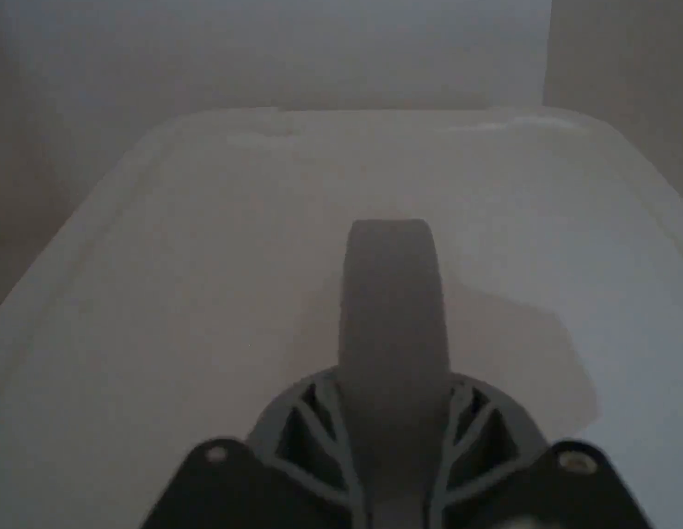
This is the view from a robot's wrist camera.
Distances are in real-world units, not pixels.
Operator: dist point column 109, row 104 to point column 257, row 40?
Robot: 14.5 centimetres
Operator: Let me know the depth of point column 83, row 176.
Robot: 44.1 centimetres
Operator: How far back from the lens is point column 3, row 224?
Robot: 46.0 centimetres
